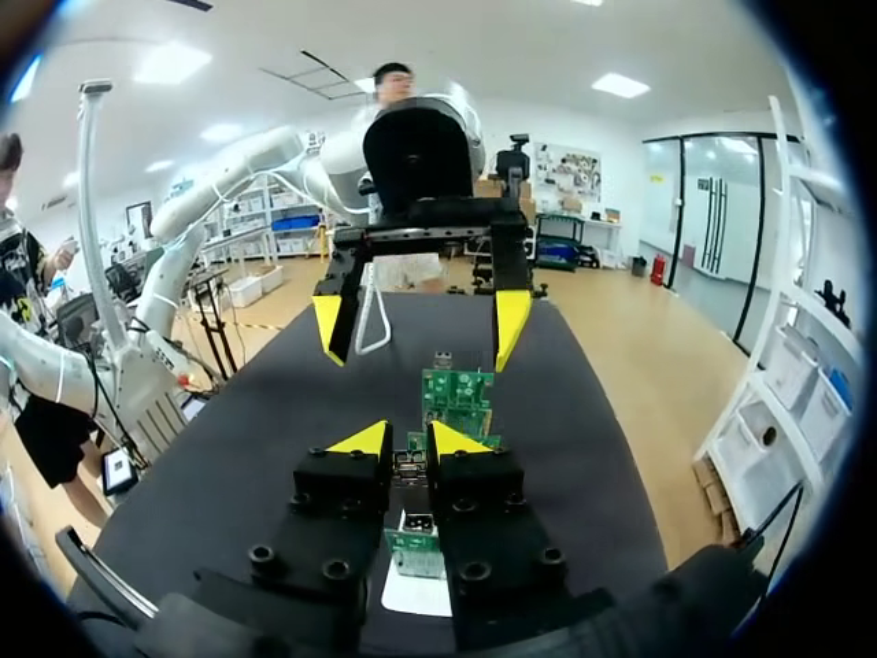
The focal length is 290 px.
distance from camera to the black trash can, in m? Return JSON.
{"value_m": 3.499}
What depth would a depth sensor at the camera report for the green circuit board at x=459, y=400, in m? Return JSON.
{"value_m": 0.269}
